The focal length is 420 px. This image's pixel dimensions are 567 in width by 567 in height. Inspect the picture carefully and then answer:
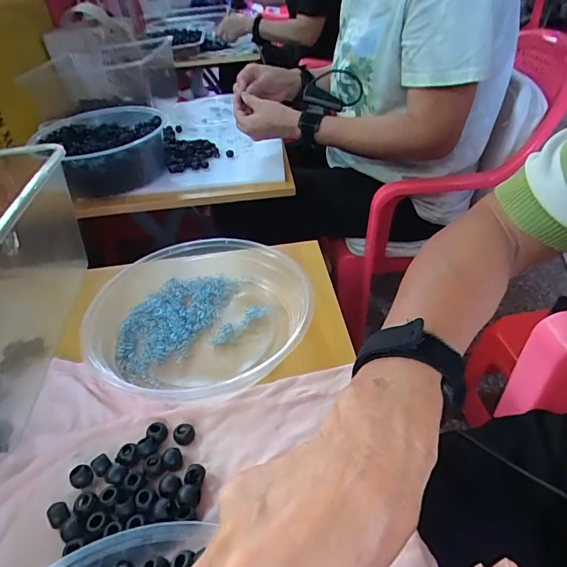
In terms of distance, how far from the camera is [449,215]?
0.765 metres

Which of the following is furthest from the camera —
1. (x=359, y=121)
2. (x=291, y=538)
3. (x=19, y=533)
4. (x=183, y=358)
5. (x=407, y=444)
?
(x=359, y=121)

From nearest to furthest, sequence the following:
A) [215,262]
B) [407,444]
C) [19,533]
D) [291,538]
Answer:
[291,538]
[407,444]
[19,533]
[215,262]

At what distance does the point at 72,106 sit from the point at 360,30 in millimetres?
799

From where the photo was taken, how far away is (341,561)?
0.528 feet

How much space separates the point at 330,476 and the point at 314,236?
0.922 meters

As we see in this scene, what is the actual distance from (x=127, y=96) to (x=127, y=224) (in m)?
0.444

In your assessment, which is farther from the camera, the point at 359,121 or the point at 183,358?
the point at 359,121

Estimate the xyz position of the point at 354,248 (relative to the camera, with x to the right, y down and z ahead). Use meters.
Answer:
(0.147, -0.072, 0.871)

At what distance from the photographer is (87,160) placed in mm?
670

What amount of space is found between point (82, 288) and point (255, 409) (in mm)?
278

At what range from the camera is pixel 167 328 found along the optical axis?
409 mm

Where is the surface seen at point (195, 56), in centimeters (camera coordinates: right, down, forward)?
(-28.9, -74.6, 138.7)

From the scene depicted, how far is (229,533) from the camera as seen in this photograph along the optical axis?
17.3 centimetres

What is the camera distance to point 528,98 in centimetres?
66.8

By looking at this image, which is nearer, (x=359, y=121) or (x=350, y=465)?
(x=350, y=465)

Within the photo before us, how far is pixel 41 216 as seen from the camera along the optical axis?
45.1 centimetres

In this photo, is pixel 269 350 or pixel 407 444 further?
pixel 269 350

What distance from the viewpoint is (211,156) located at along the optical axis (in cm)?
83.5

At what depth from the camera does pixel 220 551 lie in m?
0.172

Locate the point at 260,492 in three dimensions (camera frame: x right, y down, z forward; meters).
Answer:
(-0.010, 0.090, 0.182)

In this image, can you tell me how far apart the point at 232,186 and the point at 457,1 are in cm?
41.9

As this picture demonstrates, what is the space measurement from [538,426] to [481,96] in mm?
503
